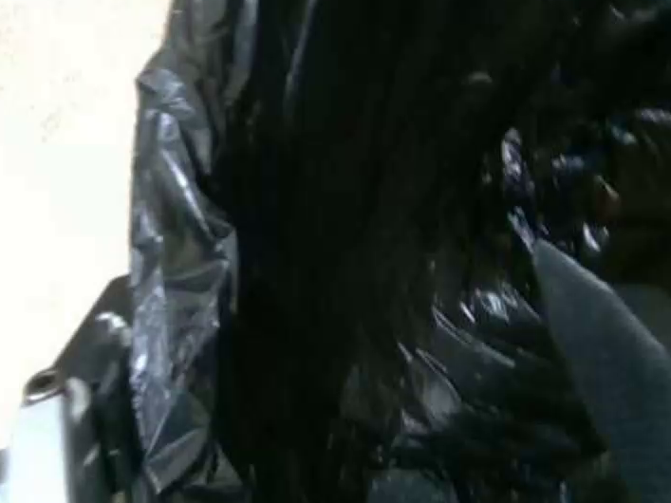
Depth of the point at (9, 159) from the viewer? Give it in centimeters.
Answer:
33.6 centimeters
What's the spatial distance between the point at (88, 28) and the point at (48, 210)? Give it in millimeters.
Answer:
130 millimeters
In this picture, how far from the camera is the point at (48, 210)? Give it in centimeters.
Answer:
32.4 centimeters
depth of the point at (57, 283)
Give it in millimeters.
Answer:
307 millimeters
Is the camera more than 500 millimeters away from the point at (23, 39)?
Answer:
No
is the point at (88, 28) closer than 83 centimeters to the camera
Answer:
Yes
